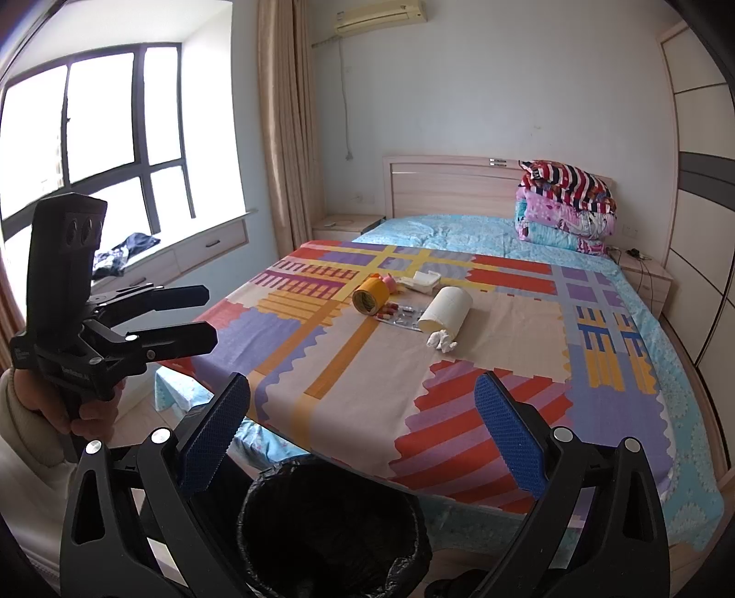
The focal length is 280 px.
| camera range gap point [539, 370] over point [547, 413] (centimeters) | 5.5 |
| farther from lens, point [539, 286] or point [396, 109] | point [396, 109] |
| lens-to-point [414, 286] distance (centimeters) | 48.5 |
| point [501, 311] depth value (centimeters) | 41.5 |
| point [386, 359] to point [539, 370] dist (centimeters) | 20.1 |
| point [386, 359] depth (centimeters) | 35.8 |
